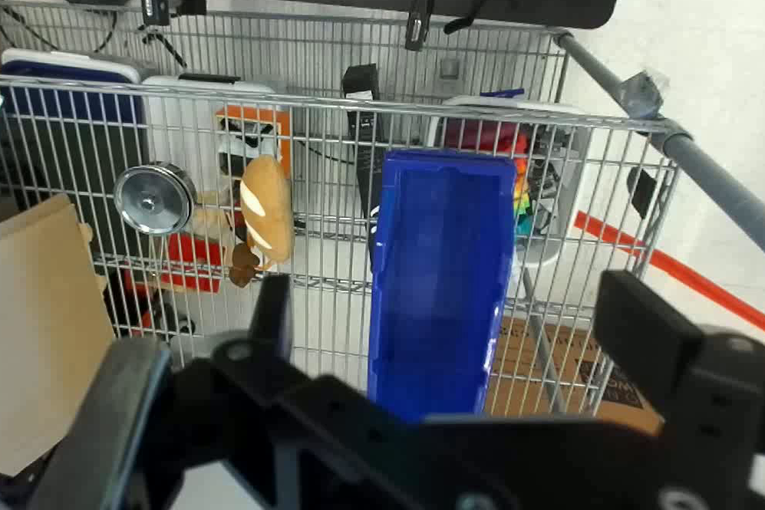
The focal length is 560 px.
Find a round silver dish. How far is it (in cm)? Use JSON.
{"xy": [154, 198], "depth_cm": 70.9}
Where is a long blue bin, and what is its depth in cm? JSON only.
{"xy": [446, 279], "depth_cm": 71.1}
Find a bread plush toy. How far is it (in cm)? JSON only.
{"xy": [268, 207], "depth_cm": 65.2}
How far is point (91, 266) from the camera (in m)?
0.813
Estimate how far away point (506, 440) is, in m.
0.093
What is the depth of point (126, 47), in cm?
134.3
